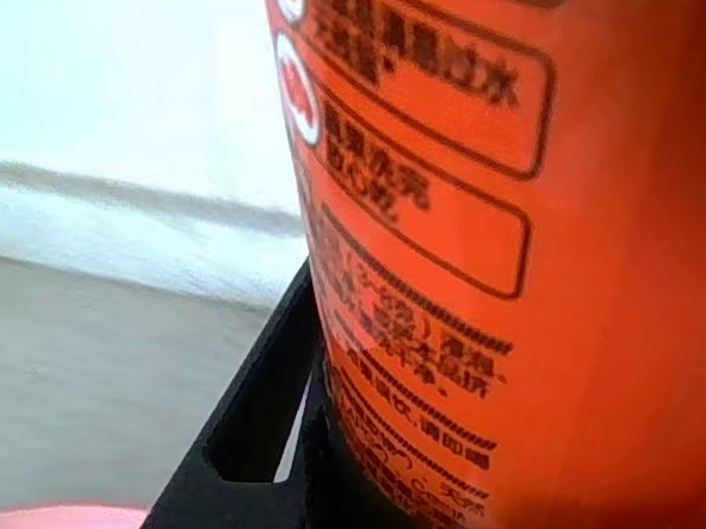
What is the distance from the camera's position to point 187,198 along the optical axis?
1.115ft

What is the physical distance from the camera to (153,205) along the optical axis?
0.345 metres

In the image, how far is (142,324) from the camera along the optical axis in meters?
0.343

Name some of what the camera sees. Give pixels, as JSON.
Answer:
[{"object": "orange detergent bottle", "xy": [636, 210]}]

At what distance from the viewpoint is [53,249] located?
1.210 feet

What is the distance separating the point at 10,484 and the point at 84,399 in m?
0.042

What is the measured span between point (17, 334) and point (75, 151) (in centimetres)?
8.0

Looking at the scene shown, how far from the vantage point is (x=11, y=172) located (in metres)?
0.361

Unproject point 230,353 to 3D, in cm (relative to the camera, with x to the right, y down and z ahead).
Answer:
(-4.9, 3.7, 33.1)

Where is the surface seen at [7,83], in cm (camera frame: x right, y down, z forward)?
(-13.4, -7.1, 32.9)

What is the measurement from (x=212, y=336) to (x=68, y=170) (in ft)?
0.316

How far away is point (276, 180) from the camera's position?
320mm

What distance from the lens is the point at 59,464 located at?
0.284m

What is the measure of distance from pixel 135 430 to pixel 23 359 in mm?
66

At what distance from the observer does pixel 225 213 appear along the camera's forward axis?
335 mm
